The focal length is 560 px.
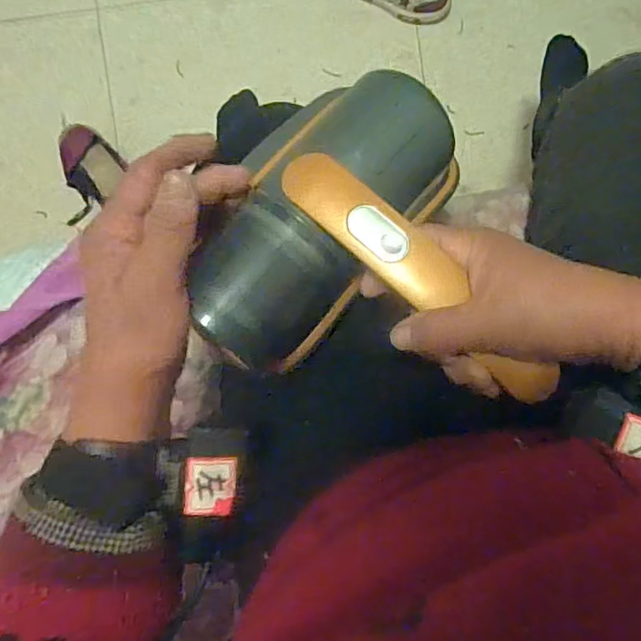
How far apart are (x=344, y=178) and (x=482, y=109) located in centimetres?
92.1

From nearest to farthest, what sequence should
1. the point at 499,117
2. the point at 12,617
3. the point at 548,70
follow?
the point at 12,617 → the point at 548,70 → the point at 499,117

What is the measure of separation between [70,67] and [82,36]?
0.065 meters

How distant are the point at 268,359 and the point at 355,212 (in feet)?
0.358

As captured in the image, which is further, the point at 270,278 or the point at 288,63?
the point at 288,63

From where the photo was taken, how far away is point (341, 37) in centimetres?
106.4

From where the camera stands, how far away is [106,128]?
1.090 metres

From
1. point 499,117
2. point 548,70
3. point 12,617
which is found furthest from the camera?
point 499,117

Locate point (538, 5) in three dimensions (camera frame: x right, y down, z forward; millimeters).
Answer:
(436, -630, 1058)

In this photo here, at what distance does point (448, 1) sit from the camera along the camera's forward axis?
103.0 centimetres

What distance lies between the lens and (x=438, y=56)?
106.1 centimetres

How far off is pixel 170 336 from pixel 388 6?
100.1 cm

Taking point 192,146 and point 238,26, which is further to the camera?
point 238,26

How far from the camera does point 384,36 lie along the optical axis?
41.52 inches

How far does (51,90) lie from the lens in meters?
1.083

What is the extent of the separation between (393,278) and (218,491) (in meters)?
0.137

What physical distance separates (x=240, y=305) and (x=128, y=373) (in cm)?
6.4

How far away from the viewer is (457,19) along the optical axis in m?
1.048

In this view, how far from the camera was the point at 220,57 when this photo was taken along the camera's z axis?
1089 millimetres

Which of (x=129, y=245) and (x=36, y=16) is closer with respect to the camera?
(x=129, y=245)

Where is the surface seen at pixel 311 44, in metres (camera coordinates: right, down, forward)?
(-0.015, -0.540, 1.075)

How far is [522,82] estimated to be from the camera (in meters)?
1.062

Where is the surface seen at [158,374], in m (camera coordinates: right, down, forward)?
(-0.075, 0.024, 0.274)
